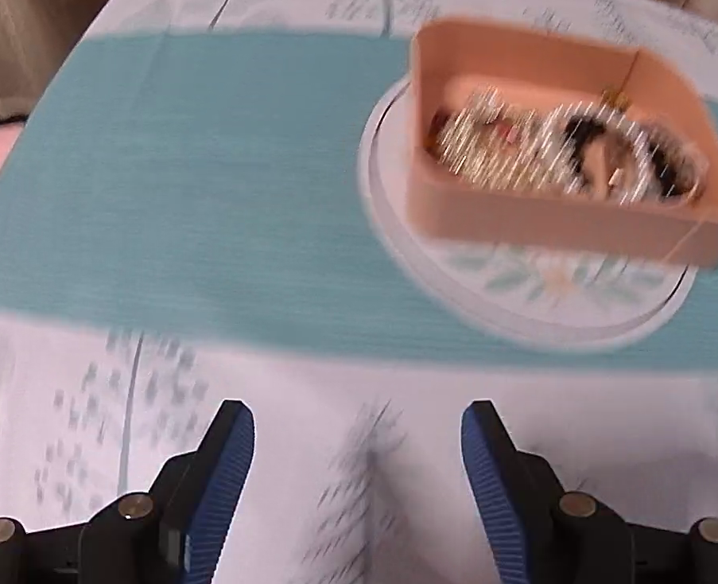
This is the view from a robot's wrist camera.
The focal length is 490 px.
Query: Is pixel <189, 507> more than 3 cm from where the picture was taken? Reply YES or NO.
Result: YES
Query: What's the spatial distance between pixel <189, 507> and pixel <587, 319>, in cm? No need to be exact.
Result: 19 cm
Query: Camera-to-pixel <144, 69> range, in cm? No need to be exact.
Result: 28 cm
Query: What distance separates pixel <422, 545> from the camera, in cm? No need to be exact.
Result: 17 cm
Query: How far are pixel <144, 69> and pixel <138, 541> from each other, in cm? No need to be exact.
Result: 31 cm
